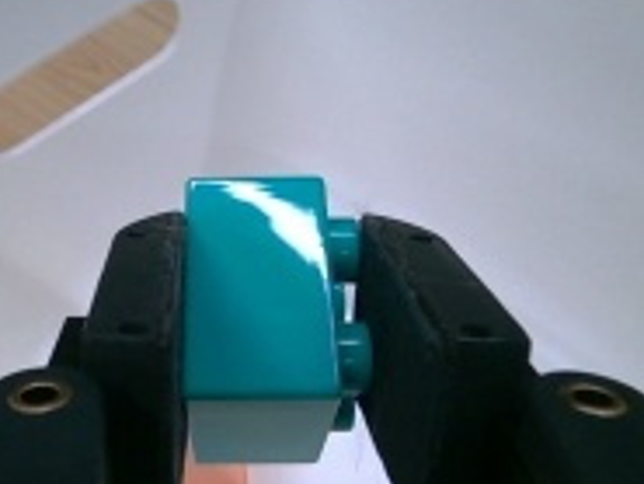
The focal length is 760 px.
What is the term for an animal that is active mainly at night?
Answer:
A nocturnal animal
Please compute the straight-line distance between the spot at <332, 151> and the point located at <590, 134>.
Answer:
10.9 centimetres
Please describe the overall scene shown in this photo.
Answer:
Two black gripper jaws hold a glossy teal toy brick with round studs on its right side. The background is mostly a plain, pale surface, with a light brown shape with a rounded end at the upper left. A small part of a salmon-coloured object is visible at the bottom, beneath the item being held.
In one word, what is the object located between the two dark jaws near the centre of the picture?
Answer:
Brick
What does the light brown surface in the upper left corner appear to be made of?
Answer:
Wood, or a wood-look material
